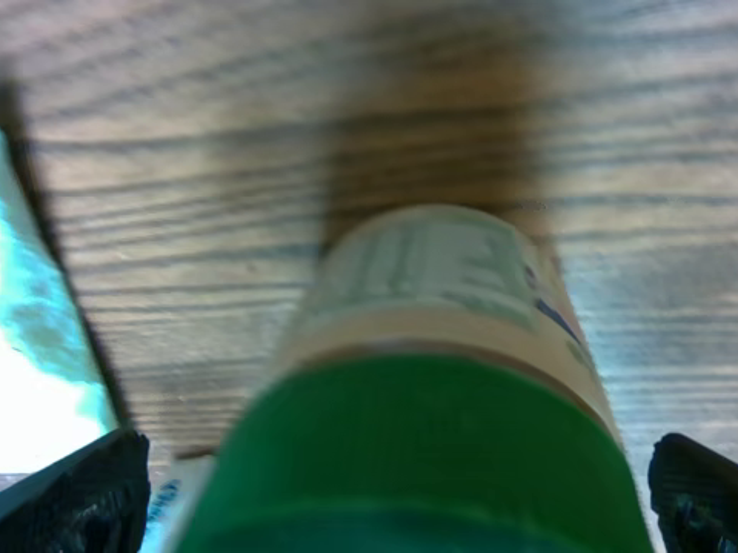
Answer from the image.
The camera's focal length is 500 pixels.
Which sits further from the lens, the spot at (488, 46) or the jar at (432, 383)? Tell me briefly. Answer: Probably the spot at (488, 46).
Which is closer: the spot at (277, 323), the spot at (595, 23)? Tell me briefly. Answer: It's the spot at (595, 23).
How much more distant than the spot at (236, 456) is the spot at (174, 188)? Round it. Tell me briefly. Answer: 0.06 m farther.
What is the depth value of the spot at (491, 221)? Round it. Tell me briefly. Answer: Roughly 0.12 m.
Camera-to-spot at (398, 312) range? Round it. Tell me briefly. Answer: Somewhere near 0.08 m.
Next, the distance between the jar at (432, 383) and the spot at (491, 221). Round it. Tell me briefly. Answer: Around 0.06 m.
